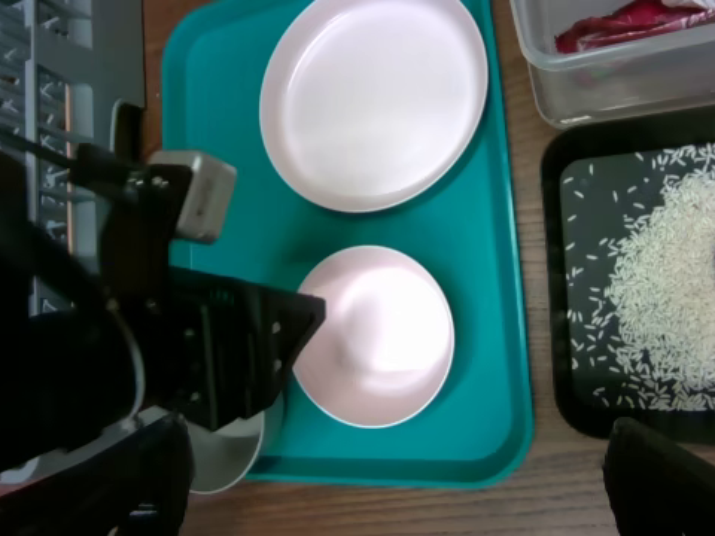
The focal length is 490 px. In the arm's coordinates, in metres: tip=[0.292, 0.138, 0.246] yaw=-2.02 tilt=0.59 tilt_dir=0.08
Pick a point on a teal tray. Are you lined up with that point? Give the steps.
Teal tray: at (502, 224)
Spot straight below the gripper: (514, 344)
Gap right in the picture ≈ -0.007 m
Gap up in the picture ≈ 0.083 m
Picture right, in the arm's axes = (cos(yaw), sin(yaw)) = (cos(-2.02), sin(-2.02)) = (-0.434, -0.901)
Picture up, in the arm's axes = (-sin(yaw), cos(yaw)) = (0.901, -0.434)
Move = gap right · picture right + gap up · picture up = -0.007 · (-0.434, -0.901) + 0.083 · (0.901, -0.434) = (0.078, -0.030) m
Target = tip + move = (0.292, 0.138) + (0.078, -0.030) = (0.370, 0.108) m
Length of the move = √(0.078² + (-0.030)²) = 0.084 m
Lined up (within 0.02 m)? 0.084 ≥ 0.02, so no
